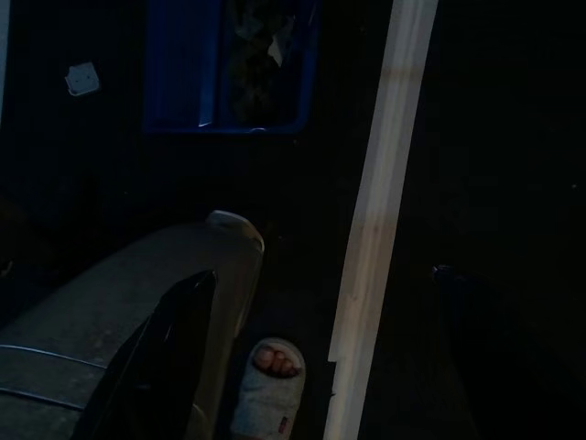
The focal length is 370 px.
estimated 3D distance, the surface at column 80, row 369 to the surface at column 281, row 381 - 0.527 metres
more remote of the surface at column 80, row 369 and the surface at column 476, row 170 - the surface at column 476, row 170
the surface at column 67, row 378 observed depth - 0.099 metres
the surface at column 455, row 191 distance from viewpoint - 0.590 metres
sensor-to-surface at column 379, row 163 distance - 0.574 metres
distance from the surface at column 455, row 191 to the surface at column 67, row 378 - 0.595 metres
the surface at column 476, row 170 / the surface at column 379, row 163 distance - 0.164 metres
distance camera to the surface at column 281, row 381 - 0.579 metres
